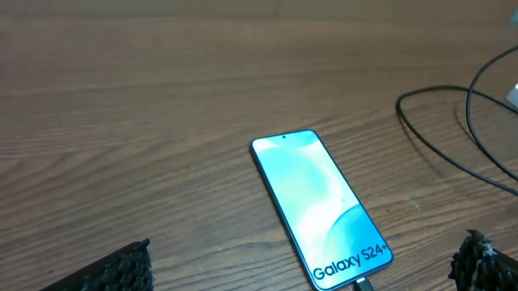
(1) For alignment with the phone near column 338, row 242, would you move the gripper left or right?
Solution: Right
(2) How far to go forward till I'm level with the phone near column 338, row 242 (cm)? Round it.
Solution: Approx. 12 cm
